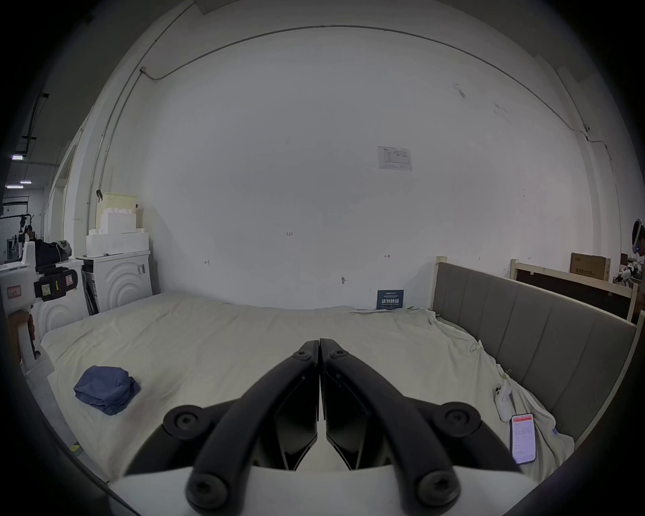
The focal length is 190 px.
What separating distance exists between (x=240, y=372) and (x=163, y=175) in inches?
67.99

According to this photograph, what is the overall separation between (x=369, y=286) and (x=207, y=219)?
1.21 meters

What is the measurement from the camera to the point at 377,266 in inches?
44.98

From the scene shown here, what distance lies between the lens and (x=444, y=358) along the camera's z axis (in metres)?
0.53

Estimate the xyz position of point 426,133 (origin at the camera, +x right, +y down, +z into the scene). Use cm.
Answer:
(72.1, -86.6, 101.4)

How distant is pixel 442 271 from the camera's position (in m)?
0.95

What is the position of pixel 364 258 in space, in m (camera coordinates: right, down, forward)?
(0.254, 0.002, 1.145)

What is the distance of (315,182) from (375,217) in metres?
0.43

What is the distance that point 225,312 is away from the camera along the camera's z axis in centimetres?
98.6

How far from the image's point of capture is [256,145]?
1117 millimetres

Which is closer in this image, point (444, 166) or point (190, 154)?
point (444, 166)

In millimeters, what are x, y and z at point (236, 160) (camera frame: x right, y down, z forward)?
(-606, -687, 1137)

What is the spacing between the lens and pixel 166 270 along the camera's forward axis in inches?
50.12

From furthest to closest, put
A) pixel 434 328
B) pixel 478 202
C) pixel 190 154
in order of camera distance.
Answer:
1. pixel 190 154
2. pixel 478 202
3. pixel 434 328

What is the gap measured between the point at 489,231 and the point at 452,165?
55.2 cm

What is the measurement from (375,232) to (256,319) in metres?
0.84

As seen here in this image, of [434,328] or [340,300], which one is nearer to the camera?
[434,328]

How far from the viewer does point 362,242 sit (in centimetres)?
113.5

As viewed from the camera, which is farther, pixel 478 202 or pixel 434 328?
pixel 478 202

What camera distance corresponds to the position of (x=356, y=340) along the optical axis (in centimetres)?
74.0

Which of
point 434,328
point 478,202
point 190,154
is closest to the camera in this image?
point 434,328

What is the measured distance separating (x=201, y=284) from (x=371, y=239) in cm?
125.3

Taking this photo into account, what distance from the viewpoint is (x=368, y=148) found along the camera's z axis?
3.504ft
